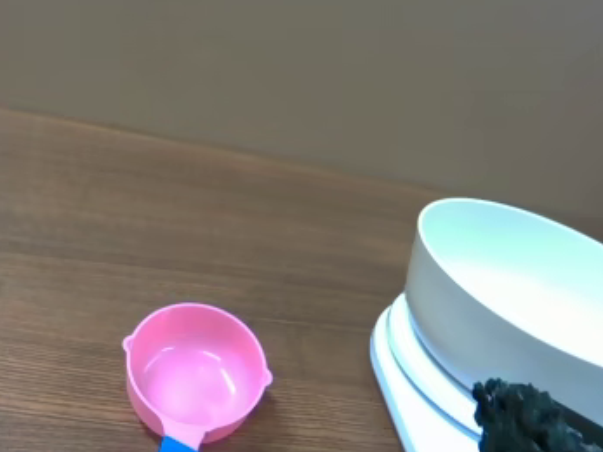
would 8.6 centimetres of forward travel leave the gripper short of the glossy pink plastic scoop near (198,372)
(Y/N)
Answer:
Y.
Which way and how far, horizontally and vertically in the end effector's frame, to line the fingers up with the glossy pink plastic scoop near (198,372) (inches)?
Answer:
Left 0.7 inches and down 6.0 inches.
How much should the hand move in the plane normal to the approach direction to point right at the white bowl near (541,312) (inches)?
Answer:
Right 8.6 inches and down 6.6 inches.
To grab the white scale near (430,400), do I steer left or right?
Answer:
Right.
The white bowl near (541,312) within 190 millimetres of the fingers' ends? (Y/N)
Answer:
N.
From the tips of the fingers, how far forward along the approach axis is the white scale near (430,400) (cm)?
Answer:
Roughly 16.9 centimetres.
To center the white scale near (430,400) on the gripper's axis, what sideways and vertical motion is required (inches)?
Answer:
Right 4.5 inches and down 6.6 inches.
